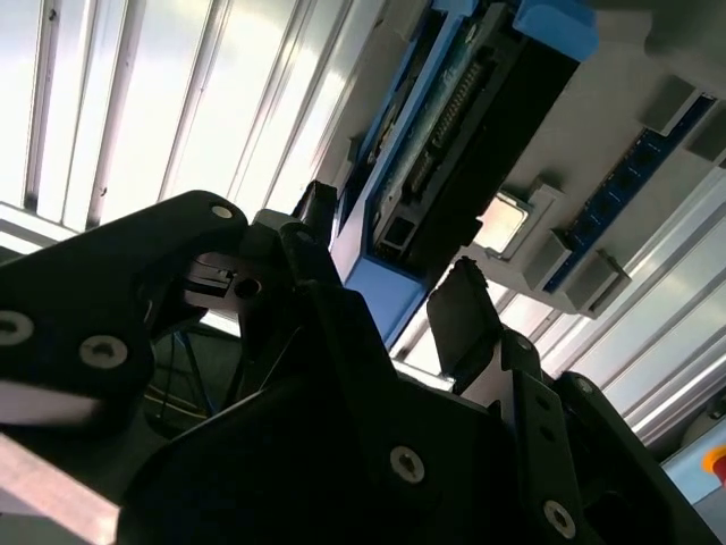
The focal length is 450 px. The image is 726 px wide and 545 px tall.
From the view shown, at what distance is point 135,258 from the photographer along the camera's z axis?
0.079m

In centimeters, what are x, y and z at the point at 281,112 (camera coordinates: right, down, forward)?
(-4.6, -9.1, 26.0)

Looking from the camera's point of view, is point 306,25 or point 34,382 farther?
point 306,25

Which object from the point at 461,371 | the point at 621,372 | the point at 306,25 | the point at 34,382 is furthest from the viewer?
the point at 621,372

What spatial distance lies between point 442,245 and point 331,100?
6.40 inches

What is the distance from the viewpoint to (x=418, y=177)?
0.117m

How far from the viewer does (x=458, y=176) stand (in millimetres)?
115

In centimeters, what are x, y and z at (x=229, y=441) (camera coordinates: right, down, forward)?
(-1.9, 2.5, 6.4)

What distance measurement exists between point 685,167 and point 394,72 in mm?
178

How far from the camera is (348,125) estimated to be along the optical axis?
0.256 meters

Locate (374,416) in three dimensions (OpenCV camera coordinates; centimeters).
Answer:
(0.2, 2.2, 6.9)

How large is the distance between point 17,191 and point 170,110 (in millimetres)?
123

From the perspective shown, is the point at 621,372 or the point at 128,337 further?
the point at 621,372

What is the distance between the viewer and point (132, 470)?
2.31 inches

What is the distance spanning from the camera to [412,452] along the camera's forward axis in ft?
0.218

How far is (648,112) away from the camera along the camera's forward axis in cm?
24.0

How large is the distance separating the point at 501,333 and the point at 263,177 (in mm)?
202

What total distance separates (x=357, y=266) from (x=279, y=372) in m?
0.043

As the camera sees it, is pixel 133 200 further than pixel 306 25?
Yes

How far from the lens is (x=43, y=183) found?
0.288m

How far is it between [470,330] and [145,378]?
91 mm

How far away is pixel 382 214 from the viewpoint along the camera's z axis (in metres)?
0.130

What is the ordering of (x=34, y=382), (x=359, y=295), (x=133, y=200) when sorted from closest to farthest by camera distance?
(x=34, y=382) < (x=359, y=295) < (x=133, y=200)
